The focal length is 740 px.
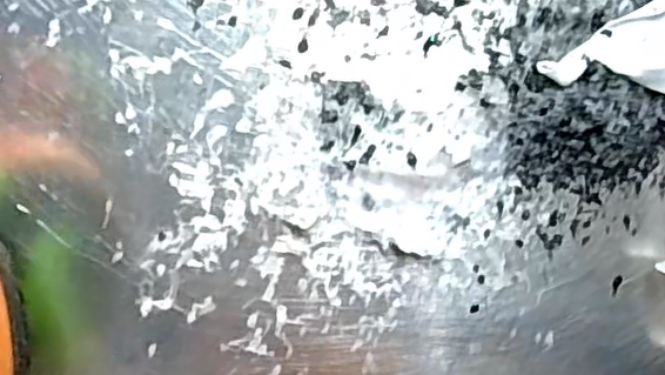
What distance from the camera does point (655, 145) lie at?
208 millimetres

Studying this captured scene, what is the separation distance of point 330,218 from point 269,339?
3.9 cm

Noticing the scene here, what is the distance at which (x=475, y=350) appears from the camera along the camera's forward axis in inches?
8.44

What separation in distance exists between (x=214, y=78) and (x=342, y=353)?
8.4 centimetres

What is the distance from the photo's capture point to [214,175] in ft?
0.676

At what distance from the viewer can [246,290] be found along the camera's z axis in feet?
0.689

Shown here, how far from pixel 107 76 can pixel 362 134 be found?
0.067m

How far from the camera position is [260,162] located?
206 mm

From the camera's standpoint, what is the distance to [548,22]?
198mm

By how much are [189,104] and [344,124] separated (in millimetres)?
41

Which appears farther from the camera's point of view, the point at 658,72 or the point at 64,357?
the point at 64,357

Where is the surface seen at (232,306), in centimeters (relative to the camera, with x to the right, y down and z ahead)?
(-2.7, 3.3, 21.1)

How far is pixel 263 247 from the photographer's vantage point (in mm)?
209

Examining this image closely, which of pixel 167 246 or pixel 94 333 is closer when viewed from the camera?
pixel 167 246

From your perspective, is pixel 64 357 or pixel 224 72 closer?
pixel 224 72

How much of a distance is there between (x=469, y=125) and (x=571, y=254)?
2.08 inches

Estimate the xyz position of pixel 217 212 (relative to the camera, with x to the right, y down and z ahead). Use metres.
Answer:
(-0.030, 0.007, 0.207)

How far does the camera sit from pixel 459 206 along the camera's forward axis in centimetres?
20.5

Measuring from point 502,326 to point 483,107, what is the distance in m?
0.066

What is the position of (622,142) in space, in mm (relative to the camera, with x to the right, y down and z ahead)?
(84, -13, 206)

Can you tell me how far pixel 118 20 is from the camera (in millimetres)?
201
